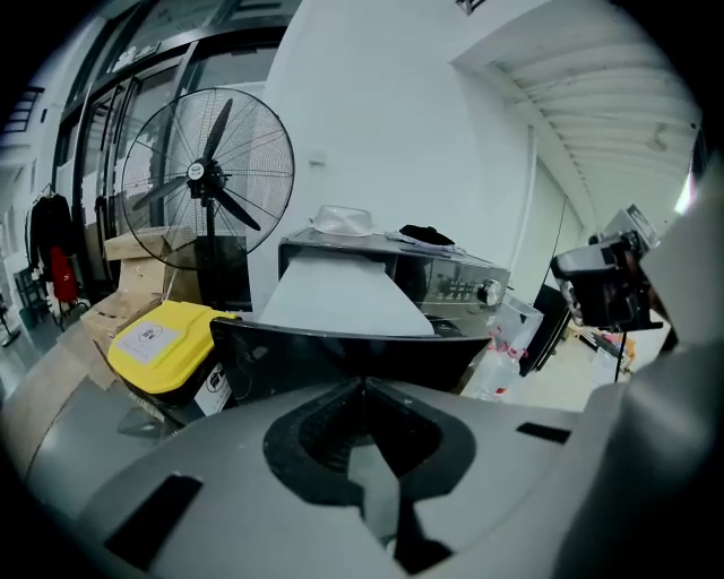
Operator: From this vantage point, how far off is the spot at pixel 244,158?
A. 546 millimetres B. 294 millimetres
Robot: A
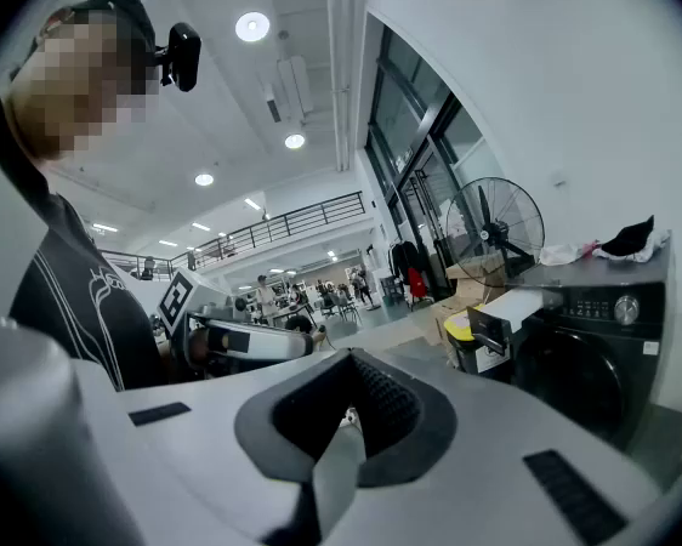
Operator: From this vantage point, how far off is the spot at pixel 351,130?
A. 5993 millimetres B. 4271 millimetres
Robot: B
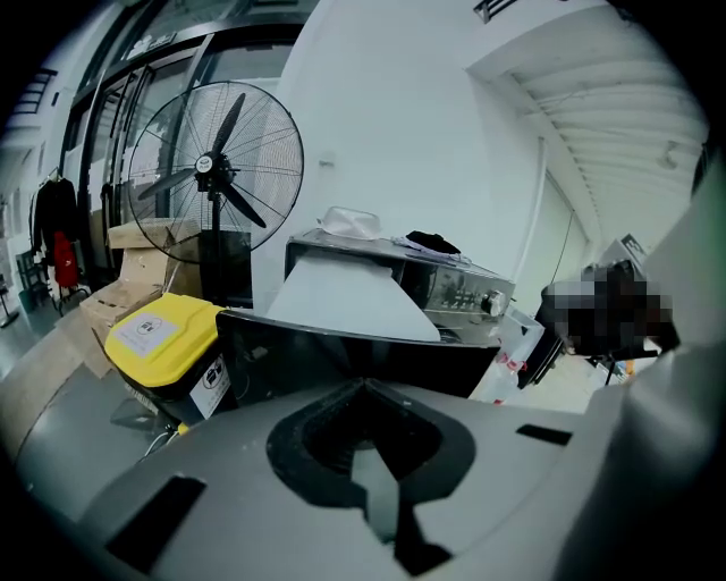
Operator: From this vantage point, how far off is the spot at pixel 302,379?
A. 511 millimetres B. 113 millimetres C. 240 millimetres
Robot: B
